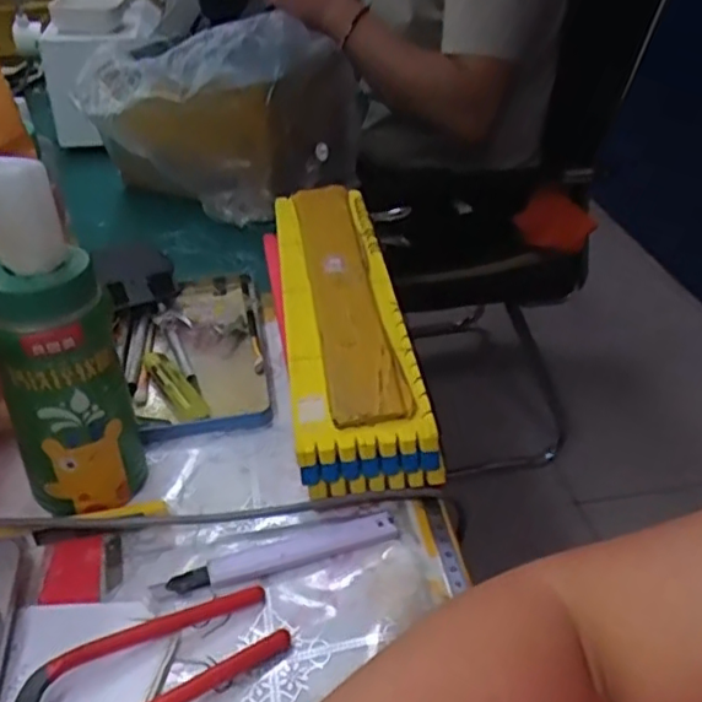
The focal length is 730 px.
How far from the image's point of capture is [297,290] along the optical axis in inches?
20.45

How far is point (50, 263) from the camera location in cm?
35.6

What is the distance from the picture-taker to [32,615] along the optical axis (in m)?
0.361

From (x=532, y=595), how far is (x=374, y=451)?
0.480ft

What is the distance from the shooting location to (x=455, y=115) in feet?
2.885

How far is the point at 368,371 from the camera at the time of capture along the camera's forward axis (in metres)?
0.435

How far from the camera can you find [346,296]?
1.635 ft

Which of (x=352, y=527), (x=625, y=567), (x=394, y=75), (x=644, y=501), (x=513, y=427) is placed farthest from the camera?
(x=513, y=427)

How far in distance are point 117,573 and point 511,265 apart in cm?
80.2

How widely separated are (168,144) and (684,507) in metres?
1.055

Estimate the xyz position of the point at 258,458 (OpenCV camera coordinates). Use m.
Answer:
(-0.058, 0.067, 0.456)

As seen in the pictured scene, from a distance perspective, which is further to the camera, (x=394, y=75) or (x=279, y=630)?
(x=394, y=75)

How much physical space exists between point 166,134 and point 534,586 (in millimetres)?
544

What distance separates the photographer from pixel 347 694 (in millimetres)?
240

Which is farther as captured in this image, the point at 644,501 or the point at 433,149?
the point at 644,501

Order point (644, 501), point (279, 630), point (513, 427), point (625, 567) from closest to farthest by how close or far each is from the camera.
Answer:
point (625, 567) < point (279, 630) < point (644, 501) < point (513, 427)

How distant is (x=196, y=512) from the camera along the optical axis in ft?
1.379

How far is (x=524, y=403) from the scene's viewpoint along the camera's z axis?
55.45 inches

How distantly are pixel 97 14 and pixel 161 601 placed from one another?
0.721 metres

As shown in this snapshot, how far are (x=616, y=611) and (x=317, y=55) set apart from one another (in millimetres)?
595

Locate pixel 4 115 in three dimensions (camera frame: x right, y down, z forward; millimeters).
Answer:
(-209, -142, 439)

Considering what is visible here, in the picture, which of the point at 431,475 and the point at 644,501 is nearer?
the point at 431,475

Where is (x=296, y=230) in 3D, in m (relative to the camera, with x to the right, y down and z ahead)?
(-0.044, -0.098, 0.593)
